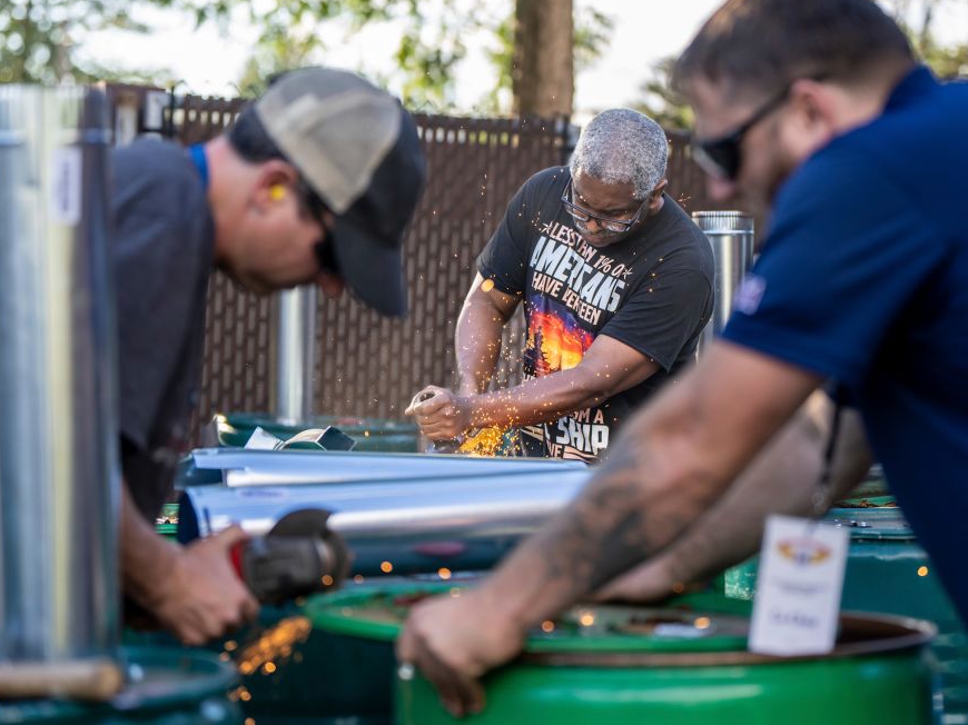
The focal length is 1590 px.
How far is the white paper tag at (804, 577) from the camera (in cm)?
198.8
